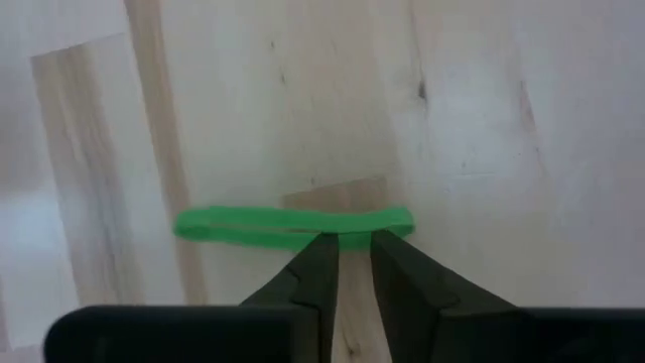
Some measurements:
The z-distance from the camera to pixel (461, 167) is 111mm.
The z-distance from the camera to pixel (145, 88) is 122mm.
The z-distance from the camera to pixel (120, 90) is 123mm.
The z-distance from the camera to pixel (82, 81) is 125mm.
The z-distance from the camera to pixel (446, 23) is 111mm.
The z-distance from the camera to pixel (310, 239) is 114mm.
